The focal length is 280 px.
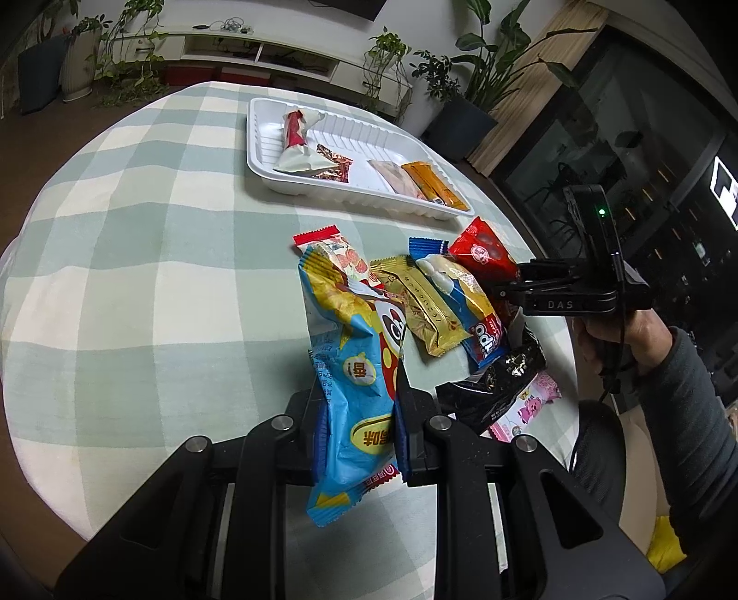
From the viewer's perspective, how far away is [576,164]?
6.685 ft

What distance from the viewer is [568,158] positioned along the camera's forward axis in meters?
2.045

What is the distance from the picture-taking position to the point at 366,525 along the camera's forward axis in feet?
0.384

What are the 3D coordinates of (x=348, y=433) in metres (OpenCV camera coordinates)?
(-0.004, 0.045, 0.087)

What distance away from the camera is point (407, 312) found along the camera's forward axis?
0.216 metres

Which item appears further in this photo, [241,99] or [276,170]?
[241,99]

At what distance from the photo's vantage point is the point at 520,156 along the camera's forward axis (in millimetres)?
2174

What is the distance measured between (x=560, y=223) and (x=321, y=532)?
9.932ft

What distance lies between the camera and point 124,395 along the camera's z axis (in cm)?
10.1

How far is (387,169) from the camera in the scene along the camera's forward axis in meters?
0.346

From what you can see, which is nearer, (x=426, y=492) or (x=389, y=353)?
(x=389, y=353)

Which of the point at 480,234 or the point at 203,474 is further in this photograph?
the point at 480,234

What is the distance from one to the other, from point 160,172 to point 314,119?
0.626 ft

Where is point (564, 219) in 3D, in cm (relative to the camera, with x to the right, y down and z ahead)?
(199.2, -74.5, 219.7)

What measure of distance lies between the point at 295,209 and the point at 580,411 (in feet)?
1.304

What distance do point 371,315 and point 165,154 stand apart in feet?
0.846

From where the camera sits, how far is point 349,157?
343mm
